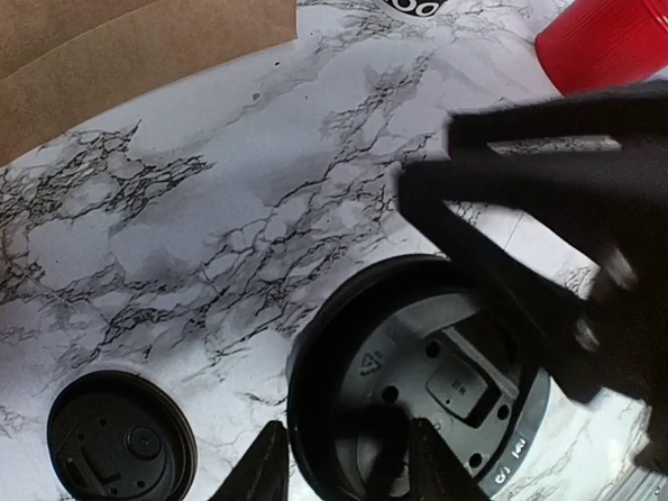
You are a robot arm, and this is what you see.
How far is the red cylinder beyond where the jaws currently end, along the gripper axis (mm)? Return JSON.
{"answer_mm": 228}
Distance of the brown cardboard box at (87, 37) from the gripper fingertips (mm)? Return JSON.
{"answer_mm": 220}
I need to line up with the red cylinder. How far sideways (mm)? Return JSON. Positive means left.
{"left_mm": -237}
